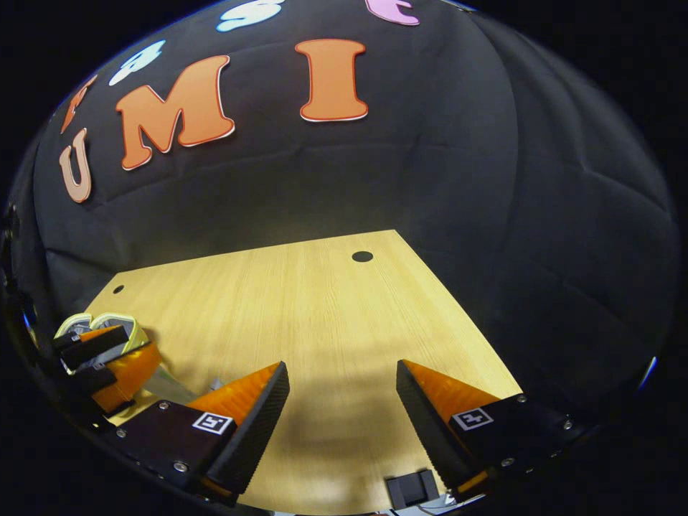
> Between the table at (305, 301) and pixel (376, 179), what's the distance? In centimetres, please. Digits only.
41.4
> Distance from pixel (439, 339) to pixel (186, 415)? In centimetres, please. Digits only.
37.2
> distance from camera to pixel (336, 156)? In centimetres, please. Digits only.
54.1
> Let me know the depth of pixel (186, 415). In centimetres, please. Digits only.
5.8
> I need to know which of the table at (305, 301) and pixel (356, 358) is farther from the camera.
table at (305, 301)
